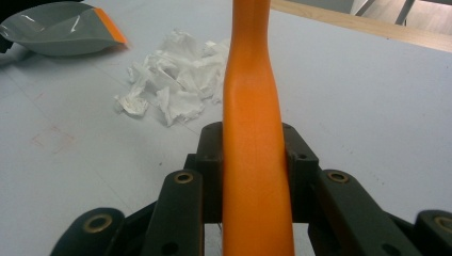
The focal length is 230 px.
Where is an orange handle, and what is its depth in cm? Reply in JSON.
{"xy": [258, 235], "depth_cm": 6.9}
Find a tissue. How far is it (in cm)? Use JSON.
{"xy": [179, 73], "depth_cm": 27.3}
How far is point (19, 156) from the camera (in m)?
0.24
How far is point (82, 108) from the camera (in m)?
0.28
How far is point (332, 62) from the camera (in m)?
0.31
